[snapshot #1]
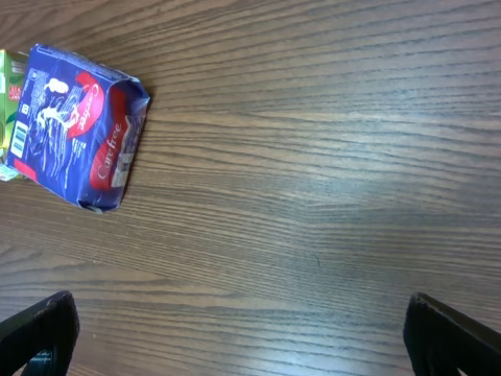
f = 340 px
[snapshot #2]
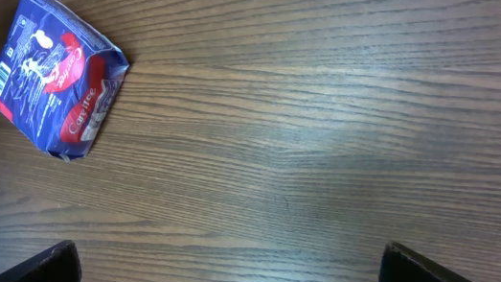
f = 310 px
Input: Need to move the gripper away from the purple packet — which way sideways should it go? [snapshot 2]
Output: Right.
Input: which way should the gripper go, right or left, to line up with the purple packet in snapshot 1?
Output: Left.
